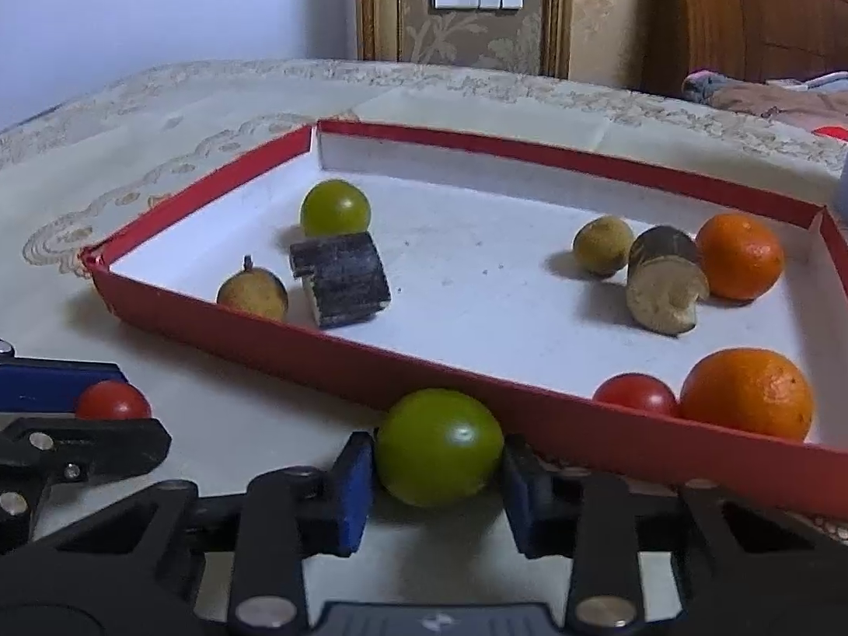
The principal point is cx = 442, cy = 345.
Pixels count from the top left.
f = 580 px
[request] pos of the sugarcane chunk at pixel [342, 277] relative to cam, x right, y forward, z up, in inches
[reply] (-1.4, 8.6, 0.4)
